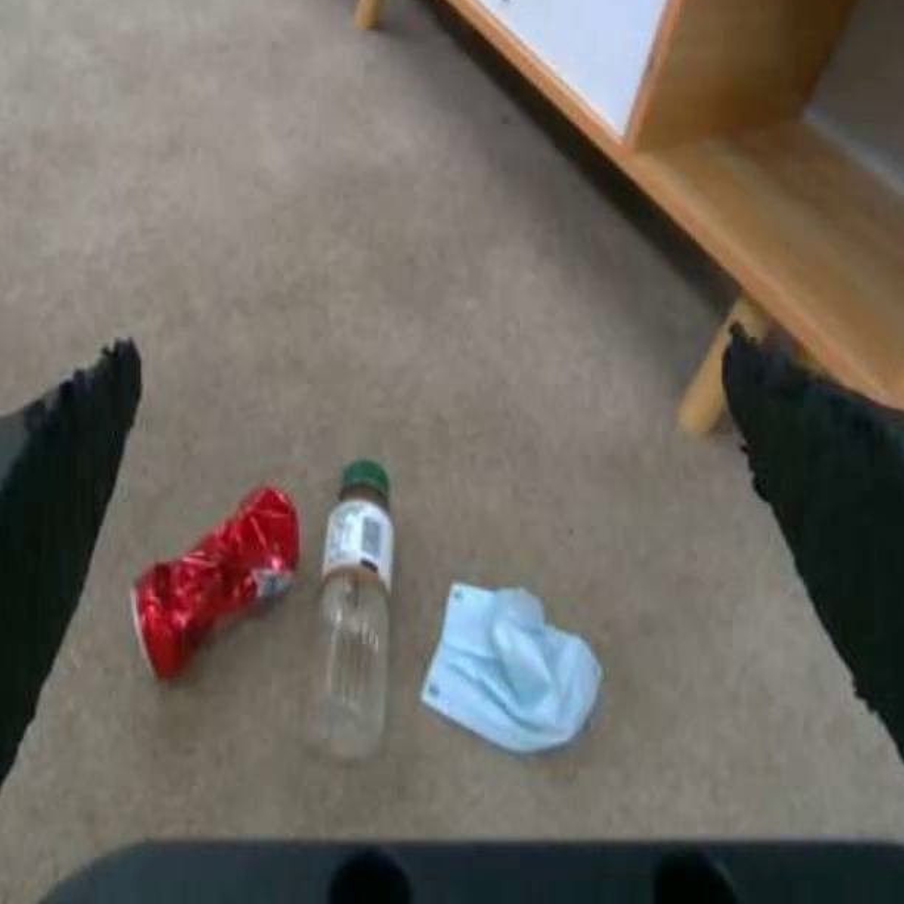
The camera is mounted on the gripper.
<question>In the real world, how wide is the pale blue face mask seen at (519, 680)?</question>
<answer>Approximately 0.117 m.</answer>
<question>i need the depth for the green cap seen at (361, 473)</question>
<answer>Approximately 0.569 m.</answer>
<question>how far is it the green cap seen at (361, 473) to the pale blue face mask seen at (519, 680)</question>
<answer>Approximately 0.165 m.</answer>
